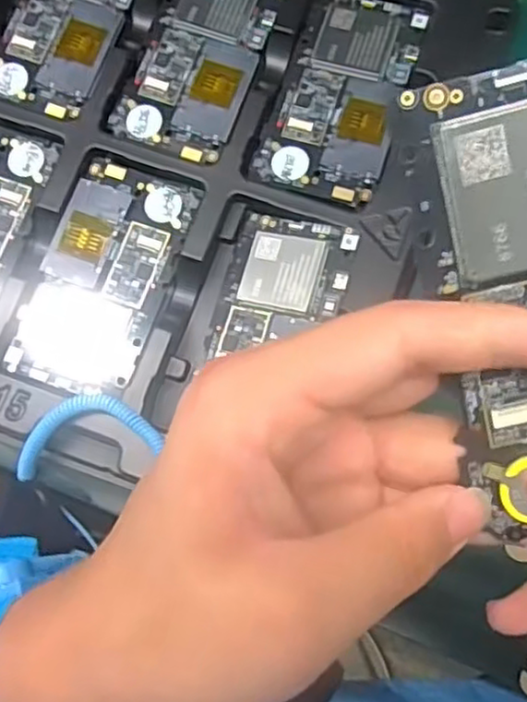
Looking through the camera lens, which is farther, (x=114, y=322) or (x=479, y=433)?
(x=114, y=322)

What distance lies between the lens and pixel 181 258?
1.205 feet

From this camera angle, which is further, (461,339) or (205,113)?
(205,113)

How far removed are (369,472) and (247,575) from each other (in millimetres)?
55

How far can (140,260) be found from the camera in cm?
36.8

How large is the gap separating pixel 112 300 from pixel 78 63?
0.14 meters

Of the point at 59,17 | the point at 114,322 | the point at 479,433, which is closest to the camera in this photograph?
the point at 479,433

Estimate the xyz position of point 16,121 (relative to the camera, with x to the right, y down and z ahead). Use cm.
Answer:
(-14.0, -13.1, 39.0)

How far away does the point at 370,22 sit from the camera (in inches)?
15.24

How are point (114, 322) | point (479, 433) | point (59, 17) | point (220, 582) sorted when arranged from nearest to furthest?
point (220, 582) < point (479, 433) < point (114, 322) < point (59, 17)

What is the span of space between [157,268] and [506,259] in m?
0.23

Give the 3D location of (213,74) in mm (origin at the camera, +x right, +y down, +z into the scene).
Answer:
(-28, -157, 388)

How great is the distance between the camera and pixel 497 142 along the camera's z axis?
16.9 centimetres

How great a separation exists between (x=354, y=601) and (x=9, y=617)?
109 millimetres

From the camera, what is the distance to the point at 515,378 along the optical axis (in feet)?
0.61

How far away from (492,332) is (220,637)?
0.325ft

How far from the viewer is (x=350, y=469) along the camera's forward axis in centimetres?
20.0

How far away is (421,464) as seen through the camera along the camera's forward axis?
199 millimetres

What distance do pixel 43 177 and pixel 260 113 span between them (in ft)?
0.41

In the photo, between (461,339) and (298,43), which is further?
(298,43)

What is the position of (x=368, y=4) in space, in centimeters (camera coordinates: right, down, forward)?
(6.0, -19.9, 39.2)

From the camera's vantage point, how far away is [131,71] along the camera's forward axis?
0.39 meters

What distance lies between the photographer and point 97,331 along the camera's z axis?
0.36 m
